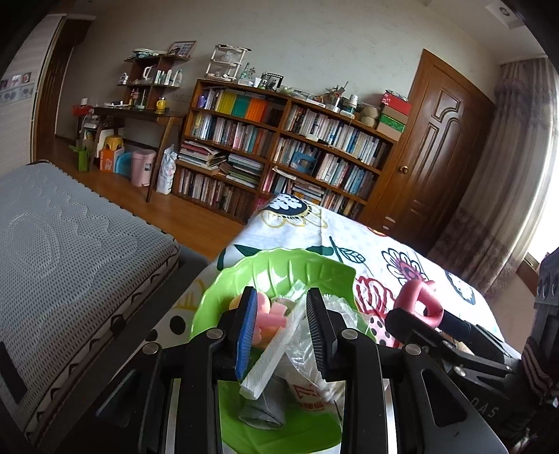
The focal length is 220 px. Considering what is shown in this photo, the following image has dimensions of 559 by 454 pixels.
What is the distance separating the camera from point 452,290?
0.413m

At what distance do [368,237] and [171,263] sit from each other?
0.636 m

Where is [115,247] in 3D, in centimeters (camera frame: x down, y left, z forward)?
(3.6, 55.7, 57.2)

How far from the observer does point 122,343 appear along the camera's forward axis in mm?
412

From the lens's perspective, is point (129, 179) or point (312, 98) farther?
point (129, 179)

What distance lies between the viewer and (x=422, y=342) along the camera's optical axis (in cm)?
9.0

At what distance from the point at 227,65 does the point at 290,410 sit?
1.916 meters

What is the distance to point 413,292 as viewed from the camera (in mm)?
127

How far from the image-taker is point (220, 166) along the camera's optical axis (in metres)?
1.625

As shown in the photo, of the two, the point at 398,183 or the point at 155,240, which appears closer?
the point at 155,240

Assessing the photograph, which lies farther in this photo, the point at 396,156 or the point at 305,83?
the point at 396,156

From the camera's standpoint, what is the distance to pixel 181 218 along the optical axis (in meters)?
1.538

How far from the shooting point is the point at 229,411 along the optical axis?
114 mm

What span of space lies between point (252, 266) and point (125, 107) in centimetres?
229.6

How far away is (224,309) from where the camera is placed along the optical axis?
0.598 ft

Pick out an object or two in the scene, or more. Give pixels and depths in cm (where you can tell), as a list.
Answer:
- white strip (276, 349): 14.2 cm
- peach ball (263, 305)
- green bowl (280, 258): 25.6 cm

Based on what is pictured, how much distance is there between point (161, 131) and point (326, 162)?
5.415 ft

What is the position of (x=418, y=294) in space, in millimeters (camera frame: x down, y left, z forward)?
(42, -100, 128)
